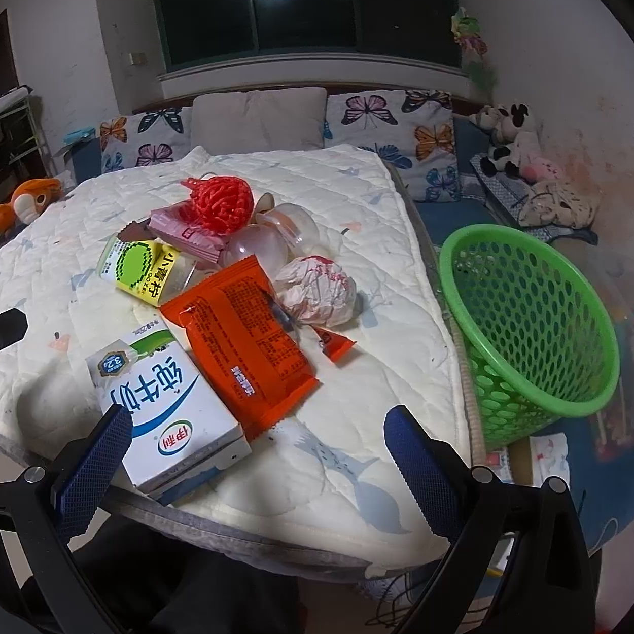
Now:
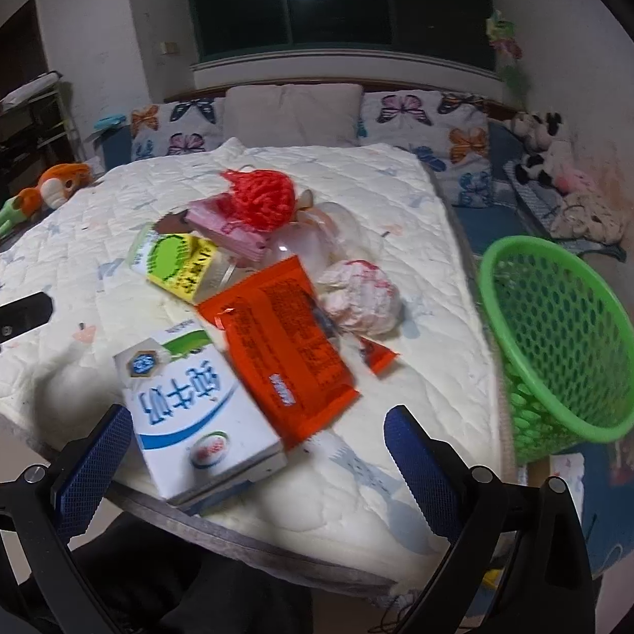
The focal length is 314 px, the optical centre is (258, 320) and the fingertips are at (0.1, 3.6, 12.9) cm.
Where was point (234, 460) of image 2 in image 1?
[198, 445]
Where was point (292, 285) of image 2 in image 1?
[249, 283]
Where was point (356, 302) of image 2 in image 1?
[312, 295]
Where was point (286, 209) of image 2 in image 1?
[243, 212]
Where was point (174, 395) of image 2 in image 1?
[142, 390]
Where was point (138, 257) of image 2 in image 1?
[107, 266]
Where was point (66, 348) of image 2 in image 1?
[43, 357]
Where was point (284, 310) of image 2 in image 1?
[243, 306]
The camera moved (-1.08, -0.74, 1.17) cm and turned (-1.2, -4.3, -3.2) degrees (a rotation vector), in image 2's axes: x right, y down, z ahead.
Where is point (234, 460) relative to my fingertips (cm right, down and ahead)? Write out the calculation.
Same point in image 1: (198, 445)
Lens distortion: small
Without the rotation = (198, 445) rotated by (1.2, 4.3, 3.2) degrees = (216, 433)
Parallax in y = 433 − 460 = -27 px
Pixels from centre = 433 − 320 = 113 px
Depth = (focal length × move down − pixels from centre × move ahead) / parallax = (314 × (-0.74) − 113 × 1.17) / (-27) = (-232.36 − 132.21) / (-27) = -364.57 / (-27) = 13.5 cm
Right of the camera ≈ -1.1 cm
Down from the camera ≈ 6.5 cm
Offset = (right, down, depth) − fingertips = (-1.1, 6.5, 13.5) − (0.1, 3.6, 12.9) = (-1.2, 2.9, 0.6) cm
Between the fingers? no
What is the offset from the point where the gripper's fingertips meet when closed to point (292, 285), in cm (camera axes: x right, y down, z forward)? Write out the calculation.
Same point in image 1: (249, 283)
Lens distortion: small
Without the rotation = (249, 283) rotated by (1.2, 4.3, 3.2) degrees = (275, 276)
Parallax in x = 275 − 292 = -17 px
Pixels from centre = 275 − 258 = 17 px
Depth = (focal length × move right − pixels from centre × move ahead) / parallax = (314 × (-1.08) − 17 × 1.17) / (-17) = (-339.12 − 19.89) / (-17) = -359.01 / (-17) = 21.1 cm
Right of the camera = (x − centre x) × depth / focal length = (292 − 258) × 21.1 / 314 = 2.3 cm
Down from the camera = (y − centre y) × depth / focal length = (285 − 320) × 21.1 / 314 = -2.4 cm
Offset = (right, down, depth) − fingertips = (2.3, -2.4, 21.1) − (0.1, 3.6, 12.9) = (2.2, -6.0, 8.2) cm
Between the fingers? no
